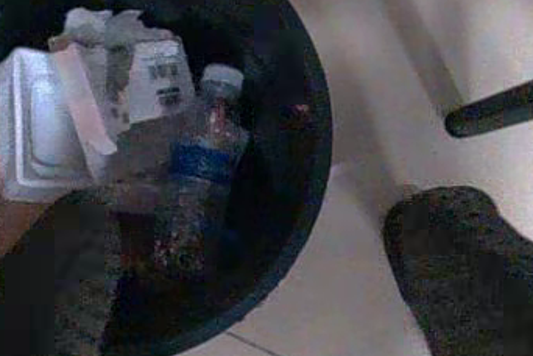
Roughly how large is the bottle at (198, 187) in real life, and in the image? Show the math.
Actual span ≈ 17.1 cm
Opposite edges: (174, 279), (230, 68)
Span in pixels = √((230 − 174)² + (279 − 68)²) = 218 px
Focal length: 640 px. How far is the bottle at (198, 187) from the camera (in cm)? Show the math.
Depth = focal length × actual span ÷ span in pixels = 640 × 17.1 ÷ 218 = 50.2 cm
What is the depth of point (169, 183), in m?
0.51
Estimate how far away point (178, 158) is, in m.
0.50
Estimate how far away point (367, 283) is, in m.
0.60
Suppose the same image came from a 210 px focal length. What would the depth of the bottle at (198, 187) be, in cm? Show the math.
Depth = focal length × actual span ÷ span in pixels = 210 × 17.1 ÷ 218 = 16.5 cm
